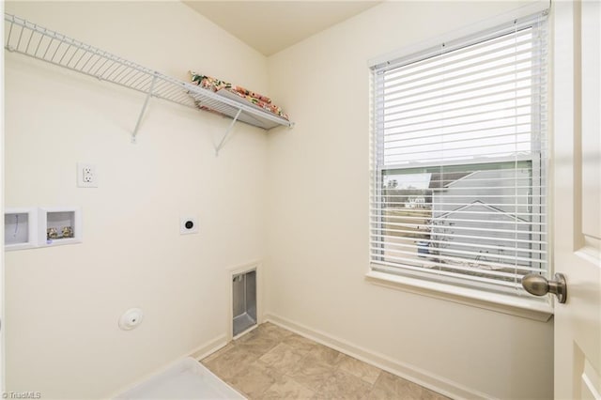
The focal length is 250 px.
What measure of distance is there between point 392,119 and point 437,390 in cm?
164

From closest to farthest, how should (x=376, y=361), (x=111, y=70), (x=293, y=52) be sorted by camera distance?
1. (x=111, y=70)
2. (x=376, y=361)
3. (x=293, y=52)

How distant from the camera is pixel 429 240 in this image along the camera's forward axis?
1486 mm

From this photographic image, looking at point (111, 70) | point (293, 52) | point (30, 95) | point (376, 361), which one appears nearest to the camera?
point (30, 95)

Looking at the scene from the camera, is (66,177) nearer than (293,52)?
Yes

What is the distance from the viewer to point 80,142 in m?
1.21

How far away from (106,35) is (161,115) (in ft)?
1.46

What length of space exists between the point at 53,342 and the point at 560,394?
1896mm

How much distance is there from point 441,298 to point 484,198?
603 millimetres

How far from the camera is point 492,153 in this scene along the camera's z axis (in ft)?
4.32

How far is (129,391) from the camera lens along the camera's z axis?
134cm

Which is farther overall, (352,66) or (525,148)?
(352,66)

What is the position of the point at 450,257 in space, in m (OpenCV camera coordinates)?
(0.87, 0.33, 1.43)

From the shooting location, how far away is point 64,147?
3.82 ft

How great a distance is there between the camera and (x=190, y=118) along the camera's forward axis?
1.66 metres

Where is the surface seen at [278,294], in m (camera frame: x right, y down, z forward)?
(-0.19, 0.83, 2.17)

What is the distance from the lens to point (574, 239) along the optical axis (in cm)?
55

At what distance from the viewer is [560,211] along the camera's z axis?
2.08 feet

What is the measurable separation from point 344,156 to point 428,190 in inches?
23.3

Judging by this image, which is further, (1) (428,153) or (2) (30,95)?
(1) (428,153)

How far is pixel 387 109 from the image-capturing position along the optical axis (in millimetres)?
1658

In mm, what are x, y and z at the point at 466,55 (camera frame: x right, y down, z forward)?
(924, -804, 1382)

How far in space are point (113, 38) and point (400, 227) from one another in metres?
1.97
